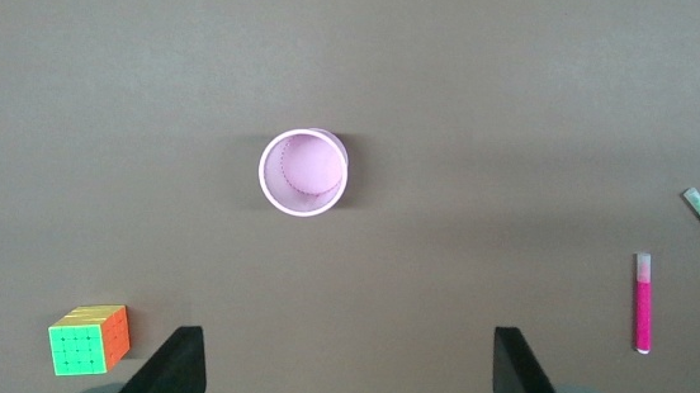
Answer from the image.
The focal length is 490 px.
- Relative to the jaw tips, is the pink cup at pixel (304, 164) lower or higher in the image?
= higher
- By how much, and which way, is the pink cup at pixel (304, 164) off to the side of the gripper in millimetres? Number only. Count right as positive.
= -81
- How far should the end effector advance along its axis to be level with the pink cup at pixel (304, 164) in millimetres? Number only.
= 431
